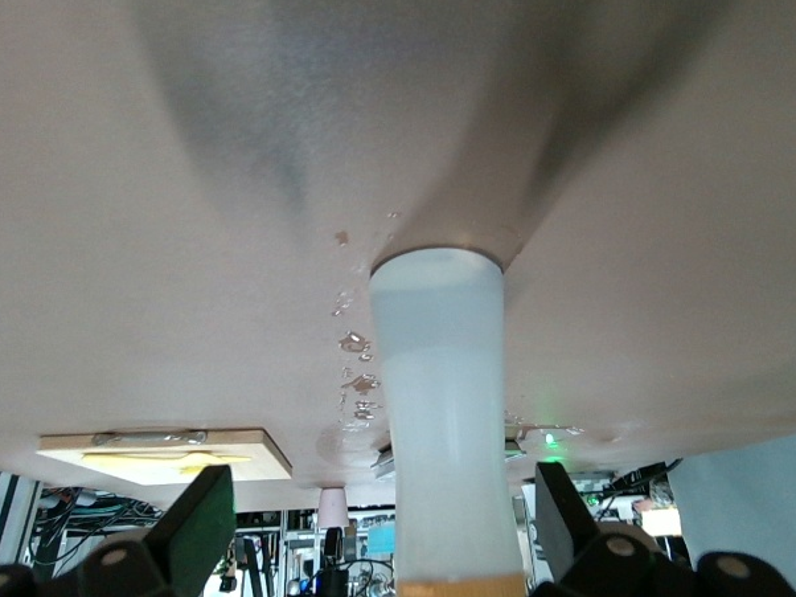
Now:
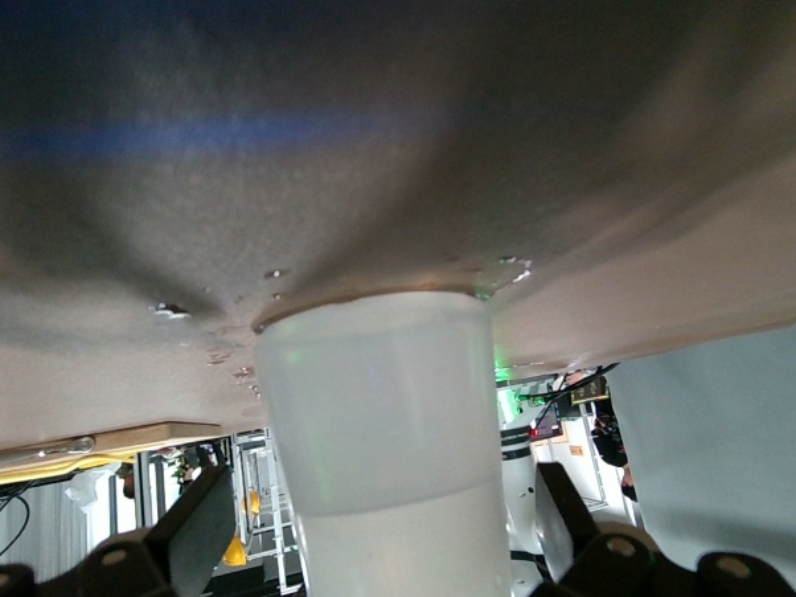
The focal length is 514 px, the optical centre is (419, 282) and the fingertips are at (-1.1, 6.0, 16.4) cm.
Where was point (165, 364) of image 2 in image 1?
[292, 312]
